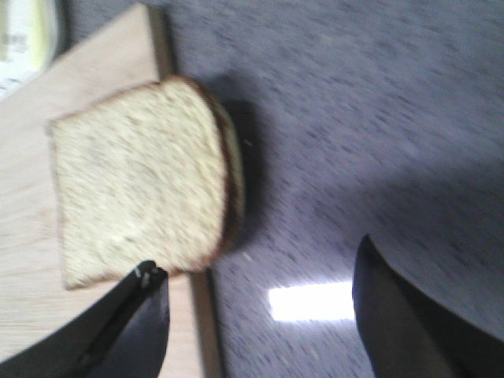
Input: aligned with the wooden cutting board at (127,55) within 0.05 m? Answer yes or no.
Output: no
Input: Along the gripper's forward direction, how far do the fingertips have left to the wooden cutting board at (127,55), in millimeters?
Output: approximately 177 mm
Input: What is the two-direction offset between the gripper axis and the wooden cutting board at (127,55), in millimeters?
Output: left by 87 mm, up by 57 mm
